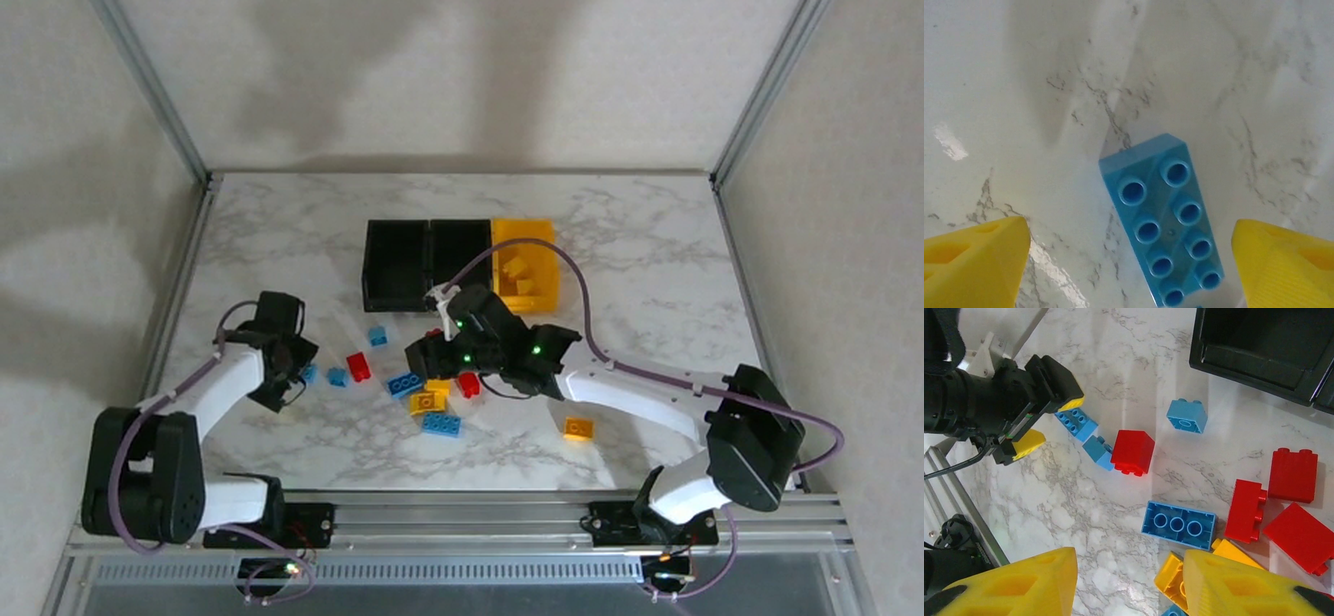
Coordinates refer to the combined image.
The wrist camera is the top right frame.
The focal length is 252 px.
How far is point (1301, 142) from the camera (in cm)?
11.9
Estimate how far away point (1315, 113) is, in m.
0.117
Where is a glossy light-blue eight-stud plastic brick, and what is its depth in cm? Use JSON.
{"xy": [1164, 221], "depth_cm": 9.1}
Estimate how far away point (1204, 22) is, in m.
0.097
